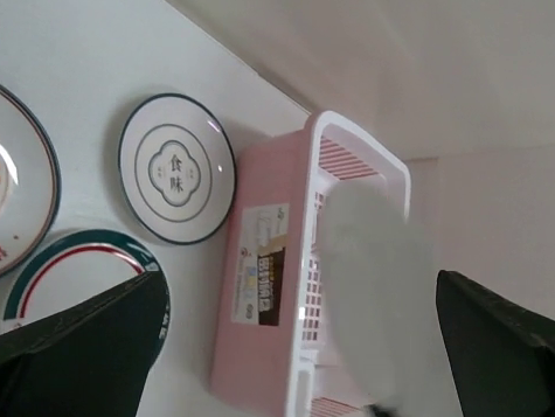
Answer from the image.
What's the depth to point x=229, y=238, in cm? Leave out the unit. 61.7
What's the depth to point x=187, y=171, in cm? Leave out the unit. 57.6
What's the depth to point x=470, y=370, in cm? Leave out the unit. 11.4
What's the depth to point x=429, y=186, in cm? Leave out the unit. 97.6
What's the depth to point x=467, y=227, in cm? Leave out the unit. 90.3
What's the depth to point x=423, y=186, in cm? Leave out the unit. 98.4
